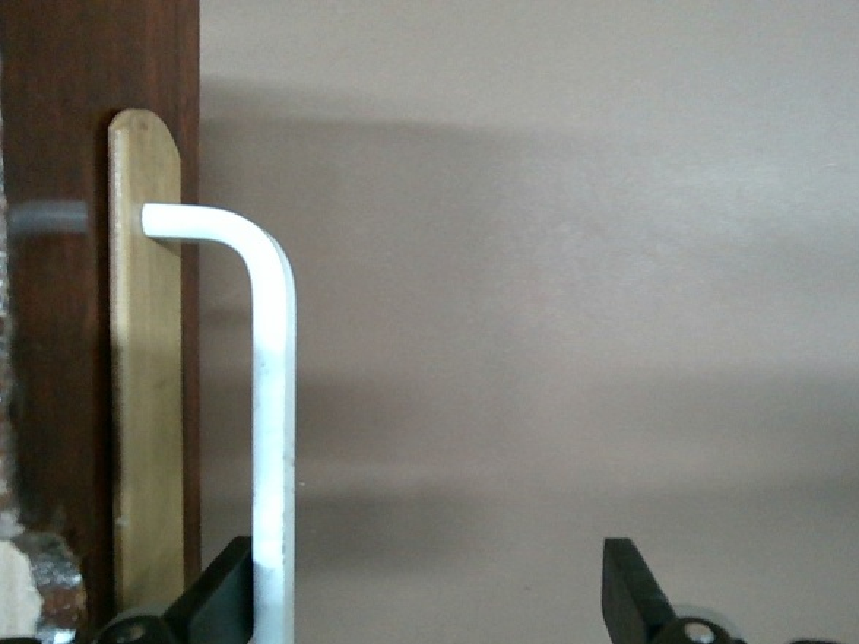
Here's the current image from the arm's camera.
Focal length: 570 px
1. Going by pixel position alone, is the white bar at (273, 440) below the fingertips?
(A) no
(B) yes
(A)
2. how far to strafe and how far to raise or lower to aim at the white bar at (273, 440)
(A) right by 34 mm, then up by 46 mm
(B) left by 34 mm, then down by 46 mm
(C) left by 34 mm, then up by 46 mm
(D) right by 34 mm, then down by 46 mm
(C)
